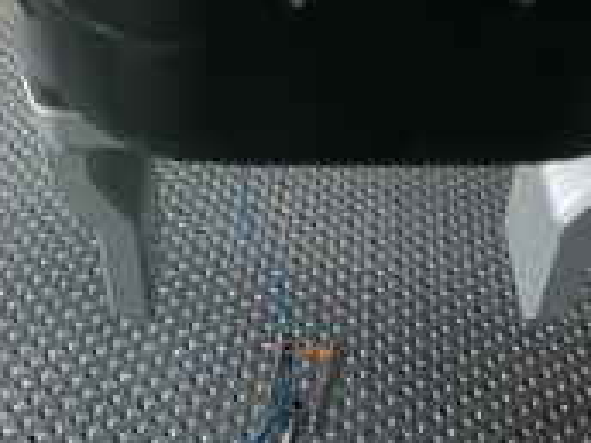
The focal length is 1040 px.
Which lies at the greater depth: the surface at <5, 204> or the surface at <125, 396>?
Answer:
the surface at <5, 204>
Which lies at the greater depth: the surface at <84, 276> or the surface at <438, 183>?
Answer:
the surface at <438, 183>
Quick check: how far is the surface at <369, 269> from the surface at <84, 276>? Write numbers in words.
Answer:
twenty-two centimetres
Compute the depth of the surface at <53, 211> in camera coordinates. Write numbers in words.
Answer:
eighty-one centimetres
What's the camera depth reading for the surface at <345, 358>? Write numbers in words.
Answer:
seventy-two centimetres
Could you estimate how far the surface at <369, 269> is from the camera? Write numbers in words.
Answer:
eighty-one centimetres
